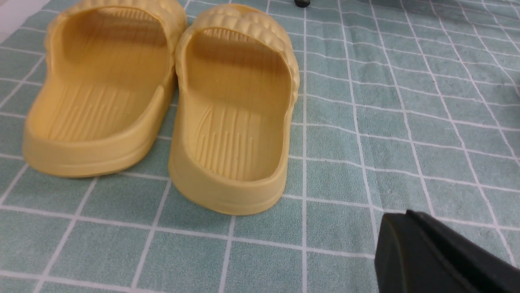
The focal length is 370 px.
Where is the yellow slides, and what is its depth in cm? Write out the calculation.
Pixel: (232, 114)
Opposite edges: (178, 105), (292, 114)
Size in the image = √((292 − 178)² + (114 − 105)²) = 114 px
Actual size ≈ 8.6 cm
Depth = focal length × actual size ÷ size in the image = 370 × 8.6 ÷ 114 = 27.9 cm
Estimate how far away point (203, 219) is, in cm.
23.6
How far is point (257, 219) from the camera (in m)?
0.241
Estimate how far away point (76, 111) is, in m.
0.269
